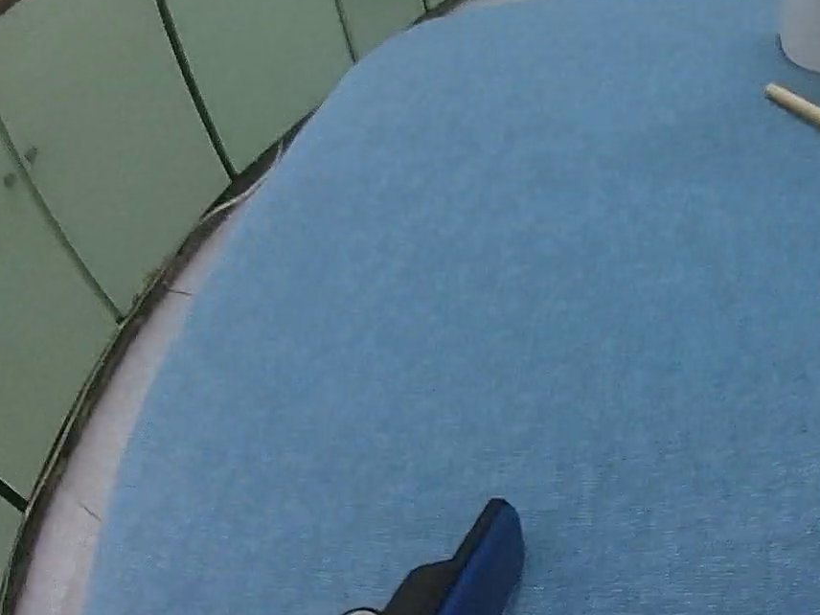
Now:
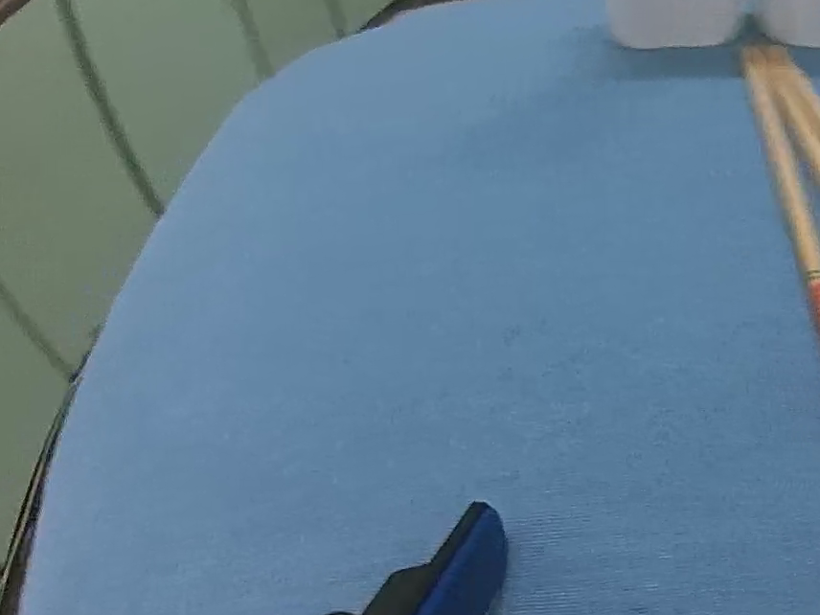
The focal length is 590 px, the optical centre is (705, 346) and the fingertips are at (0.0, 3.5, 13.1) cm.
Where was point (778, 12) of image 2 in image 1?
out of view
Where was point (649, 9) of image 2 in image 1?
out of view
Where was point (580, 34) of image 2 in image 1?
[747, 47]
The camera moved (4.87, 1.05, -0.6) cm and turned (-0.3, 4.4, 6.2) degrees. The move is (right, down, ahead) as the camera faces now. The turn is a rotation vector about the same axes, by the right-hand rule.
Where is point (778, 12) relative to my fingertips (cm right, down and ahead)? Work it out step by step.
Same point in image 1: out of view, so can't triangulate
Depth ≈ 25.6 cm
Right of the camera ≈ 3.6 cm
Down from the camera ≈ -16.5 cm
Offset = (right, down, depth) - fingertips = (3.6, -16.5, 25.6) - (0.0, 3.5, 13.1) = (3.6, -20.0, 12.5) cm
Between the fingers? no
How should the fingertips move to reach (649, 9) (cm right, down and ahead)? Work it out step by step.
Same point in image 1: out of view, so can't triangulate
Depth ≈ 24.3 cm
Right of the camera ≈ -2.6 cm
Down from the camera ≈ -15.8 cm
Offset = (right, down, depth) - fingertips = (-2.6, -15.8, 24.3) - (0.0, 3.5, 13.1) = (-2.6, -19.3, 11.2) cm
Between the fingers? no
